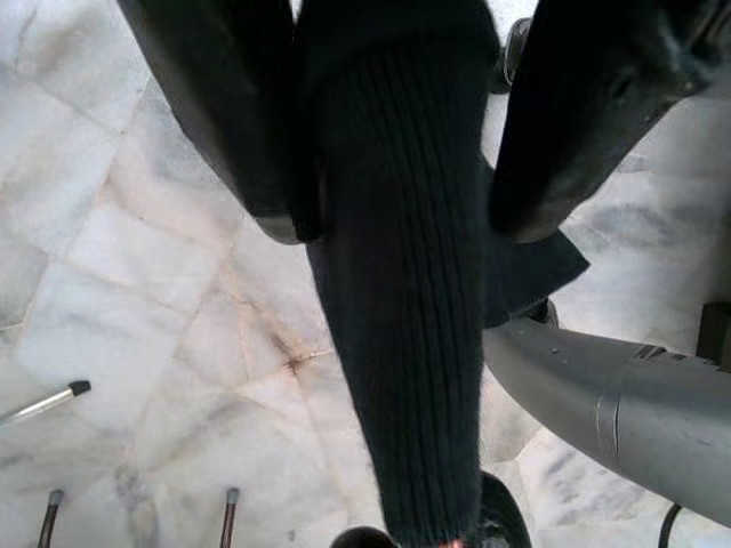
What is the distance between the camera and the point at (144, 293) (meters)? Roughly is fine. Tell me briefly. Roughly 0.87 m from the viewpoint.
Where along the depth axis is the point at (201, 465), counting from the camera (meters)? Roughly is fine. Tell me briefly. It's roughly 1.00 m from the lens.
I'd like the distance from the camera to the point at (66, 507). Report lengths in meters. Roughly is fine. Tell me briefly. It's about 1.02 m away.
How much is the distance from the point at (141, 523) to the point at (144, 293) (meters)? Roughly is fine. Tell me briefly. It's about 0.57 m.
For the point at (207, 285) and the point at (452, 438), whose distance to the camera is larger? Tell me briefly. The point at (207, 285) sits farther back.
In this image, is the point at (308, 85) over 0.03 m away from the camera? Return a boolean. True
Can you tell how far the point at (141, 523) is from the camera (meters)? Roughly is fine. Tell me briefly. Maybe 1.04 m.
